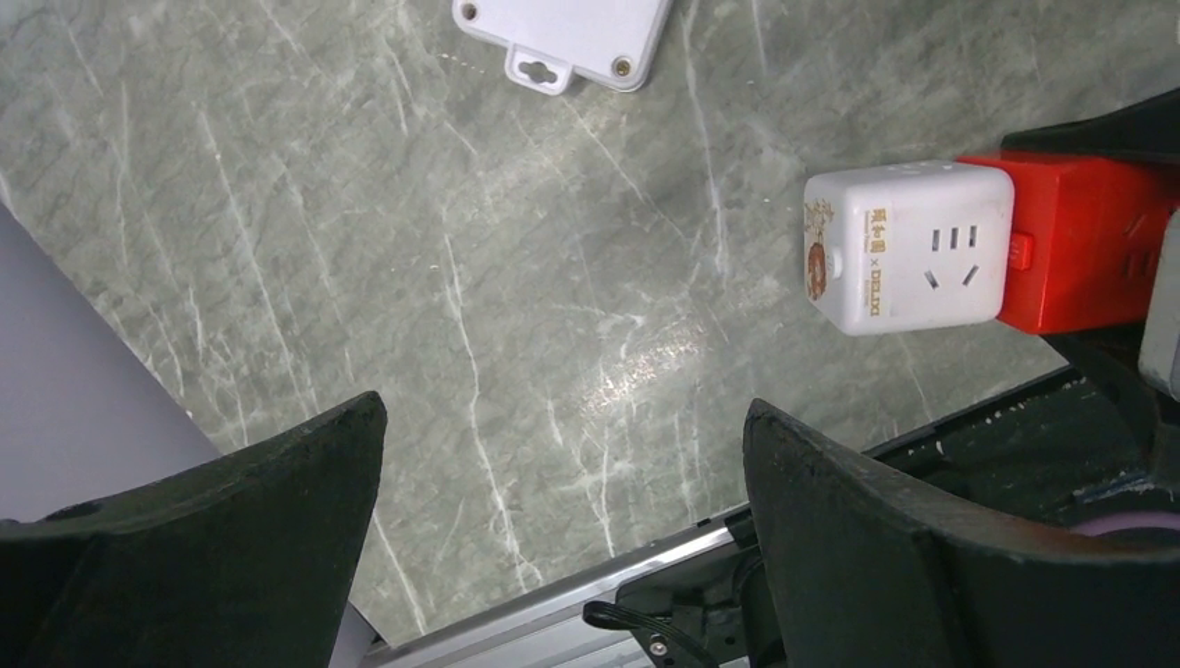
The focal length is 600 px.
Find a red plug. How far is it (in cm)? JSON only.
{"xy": [1095, 202], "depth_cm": 19.3}
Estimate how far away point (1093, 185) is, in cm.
19.1
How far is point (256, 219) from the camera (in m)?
0.302
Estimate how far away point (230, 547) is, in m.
0.084
